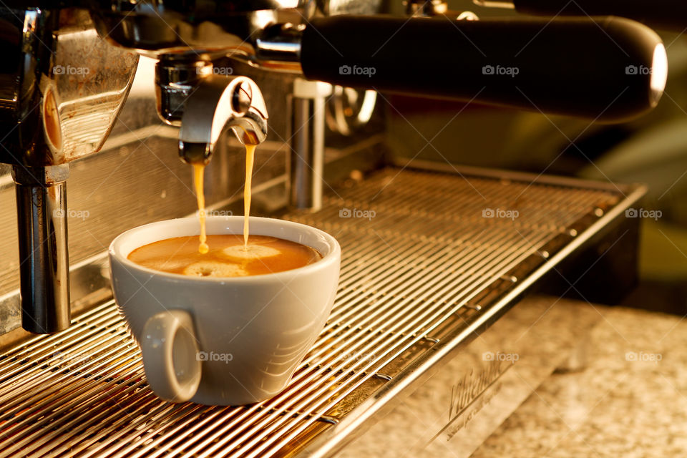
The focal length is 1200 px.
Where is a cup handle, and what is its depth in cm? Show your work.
Pixel: (171, 355)
Endpoints: (165, 311), (177, 401)
Size in pixels = sqrt((177 - 165)**2 + (401 - 311)**2) = 91 px
Real size ~ 3.3 cm
Depth = focal length * real size / size in pixels = 1200 * 3.3 / 91 = 43.5 cm
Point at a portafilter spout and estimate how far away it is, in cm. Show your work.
Pixel: (221, 116)
Endpoints: (179, 144), (259, 89)
Size in pixels = sqrt((259 - 179)**2 + (144 - 89)**2) = 97 px
Real size ~ 3.4 cm
Depth = focal length * real size / size in pixels = 1200 * 3.4 / 97 = 42.1 cm
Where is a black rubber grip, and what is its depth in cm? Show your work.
Pixel: (495, 61)
Endpoints: (303, 47), (664, 73)
Size in pixels = sqrt((664 - 303)**2 + (73 - 47)**2) = 362 px
Real size ~ 11.8 cm
Depth = focal length * real size / size in pixels = 1200 * 11.8 / 362 = 39.1 cm
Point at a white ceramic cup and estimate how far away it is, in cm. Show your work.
Pixel: (223, 315)
Endpoints: (127, 321), (330, 306)
Size in pixels = sqrt((330 - 127)**2 + (321 - 306)**2) = 204 px
Real size ~ 7.6 cm
Depth = focal length * real size / size in pixels = 1200 * 7.6 / 204 = 44.7 cm
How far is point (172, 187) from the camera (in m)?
0.66
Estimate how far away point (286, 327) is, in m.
0.45
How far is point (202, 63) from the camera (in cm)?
43.1
